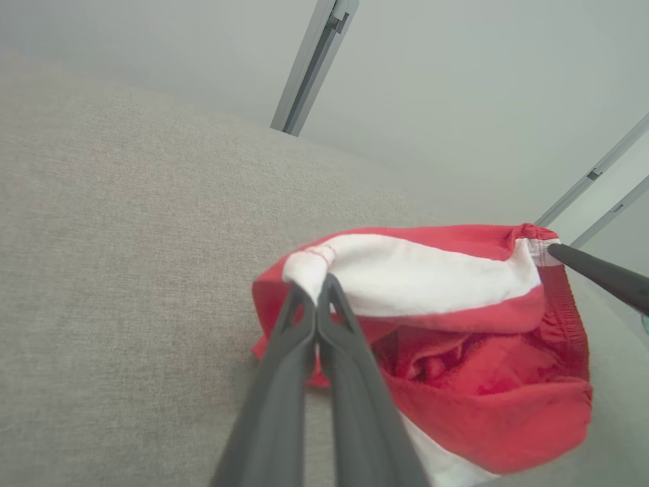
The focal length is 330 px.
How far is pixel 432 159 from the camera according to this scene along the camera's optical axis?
0.87 meters

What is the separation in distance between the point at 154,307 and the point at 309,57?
23.95 inches

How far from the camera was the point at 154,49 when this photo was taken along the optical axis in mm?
540

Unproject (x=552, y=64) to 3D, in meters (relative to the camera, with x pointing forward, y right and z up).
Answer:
(0.767, 0.527, 0.414)

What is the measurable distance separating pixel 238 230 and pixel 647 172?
1182 millimetres

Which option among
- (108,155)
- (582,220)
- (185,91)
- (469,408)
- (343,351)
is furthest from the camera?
(582,220)

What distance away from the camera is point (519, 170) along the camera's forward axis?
0.98m

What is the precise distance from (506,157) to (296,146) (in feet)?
2.56

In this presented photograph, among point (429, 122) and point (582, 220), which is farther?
point (582, 220)

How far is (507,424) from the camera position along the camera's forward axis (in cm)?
15.8

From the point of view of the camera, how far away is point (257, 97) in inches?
25.28

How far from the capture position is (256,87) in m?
0.63

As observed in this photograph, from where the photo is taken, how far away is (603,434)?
0.26 m

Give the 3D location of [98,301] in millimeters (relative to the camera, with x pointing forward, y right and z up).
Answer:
(140, -97, -25)

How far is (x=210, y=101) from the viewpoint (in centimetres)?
61.9

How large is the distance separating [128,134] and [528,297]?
303 millimetres

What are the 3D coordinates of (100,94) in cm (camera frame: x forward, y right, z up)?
(27.0, -18.3, 12.2)

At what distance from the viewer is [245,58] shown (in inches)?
23.26

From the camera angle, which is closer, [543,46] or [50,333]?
[50,333]

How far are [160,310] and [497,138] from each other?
0.95 meters

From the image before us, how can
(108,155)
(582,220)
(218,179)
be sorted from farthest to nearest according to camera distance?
(582,220)
(218,179)
(108,155)

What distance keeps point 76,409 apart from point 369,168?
1.292 ft

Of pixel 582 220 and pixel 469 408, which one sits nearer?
pixel 469 408
